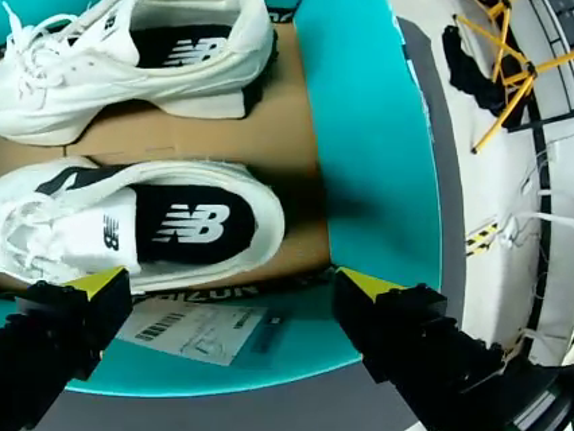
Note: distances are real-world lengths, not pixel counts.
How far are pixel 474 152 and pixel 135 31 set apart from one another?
71.11 inches

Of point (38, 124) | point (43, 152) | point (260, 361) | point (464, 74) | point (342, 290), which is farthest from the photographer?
point (464, 74)

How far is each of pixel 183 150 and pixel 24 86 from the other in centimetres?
15.5

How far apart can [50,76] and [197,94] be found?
0.382ft

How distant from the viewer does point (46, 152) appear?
0.657 feet

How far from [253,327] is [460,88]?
1.825m

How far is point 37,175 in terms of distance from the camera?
0.158 meters

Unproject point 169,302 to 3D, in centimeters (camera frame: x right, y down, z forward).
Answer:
(-9.5, 7.6, 21.9)

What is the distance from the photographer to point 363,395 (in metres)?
0.340

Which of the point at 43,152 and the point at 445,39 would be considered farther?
the point at 445,39

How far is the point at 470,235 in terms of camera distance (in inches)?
56.80

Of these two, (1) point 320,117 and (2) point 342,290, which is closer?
(2) point 342,290

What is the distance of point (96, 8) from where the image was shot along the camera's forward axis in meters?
0.120

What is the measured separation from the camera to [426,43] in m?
0.345

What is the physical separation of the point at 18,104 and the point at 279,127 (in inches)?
9.47

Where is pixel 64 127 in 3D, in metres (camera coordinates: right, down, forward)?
(-0.191, -0.071, 0.182)

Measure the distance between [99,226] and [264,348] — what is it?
0.124 meters

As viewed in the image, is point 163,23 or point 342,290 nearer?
point 342,290

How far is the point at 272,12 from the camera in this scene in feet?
0.787

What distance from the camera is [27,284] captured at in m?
0.200

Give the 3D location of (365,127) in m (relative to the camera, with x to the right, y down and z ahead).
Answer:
(0.059, -0.061, 0.195)

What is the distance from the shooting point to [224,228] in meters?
0.214

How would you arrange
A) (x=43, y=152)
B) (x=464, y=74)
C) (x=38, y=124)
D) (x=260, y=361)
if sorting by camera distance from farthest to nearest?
1. (x=464, y=74)
2. (x=43, y=152)
3. (x=38, y=124)
4. (x=260, y=361)
